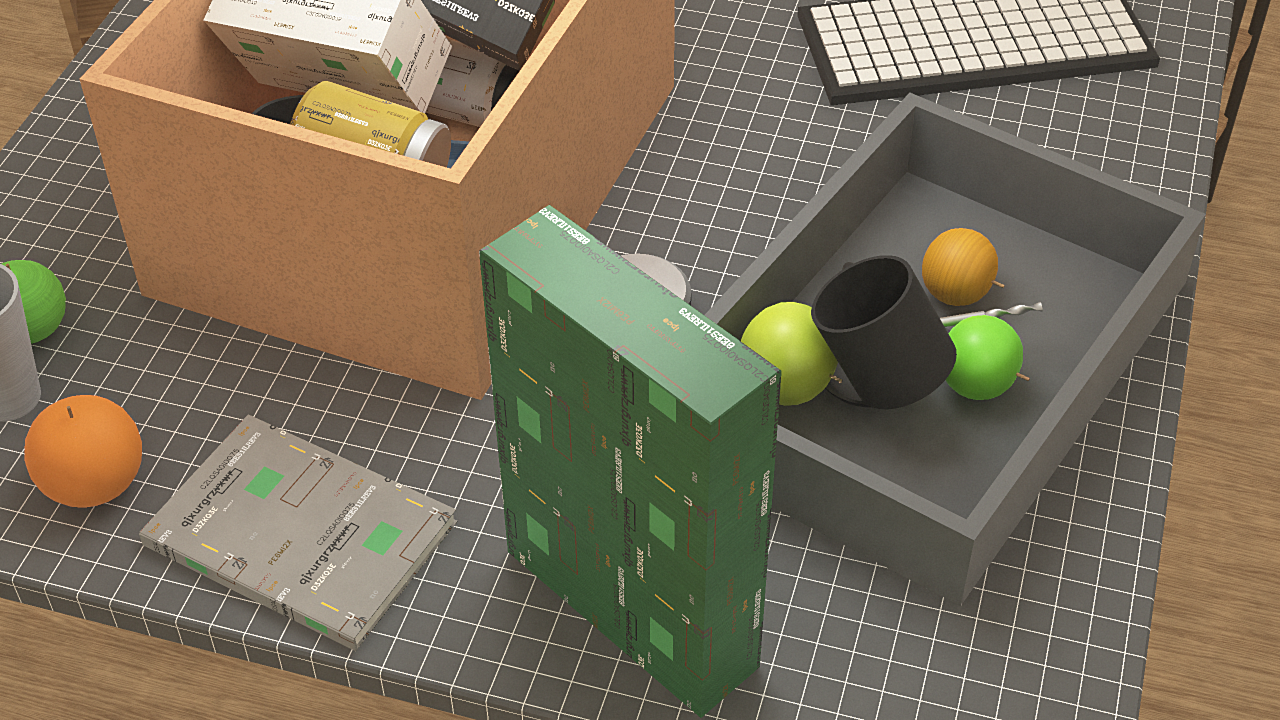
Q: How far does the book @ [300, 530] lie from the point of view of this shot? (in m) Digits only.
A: 1.33
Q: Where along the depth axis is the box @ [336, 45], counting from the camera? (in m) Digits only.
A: 1.40
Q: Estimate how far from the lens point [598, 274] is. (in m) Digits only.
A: 1.10
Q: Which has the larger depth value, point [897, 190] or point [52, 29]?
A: point [52, 29]
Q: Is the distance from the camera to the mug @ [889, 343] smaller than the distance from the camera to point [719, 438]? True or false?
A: False
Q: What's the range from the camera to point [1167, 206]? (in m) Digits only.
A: 1.46
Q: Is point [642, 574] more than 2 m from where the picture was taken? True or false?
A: False
